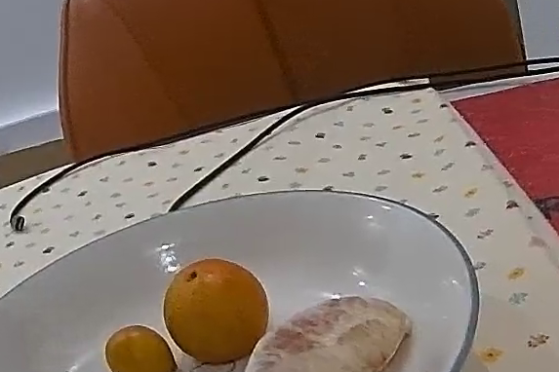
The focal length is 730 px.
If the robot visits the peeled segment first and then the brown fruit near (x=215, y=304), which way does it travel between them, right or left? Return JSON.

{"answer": "left"}

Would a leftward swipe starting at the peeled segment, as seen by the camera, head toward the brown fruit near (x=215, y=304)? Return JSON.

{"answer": "yes"}

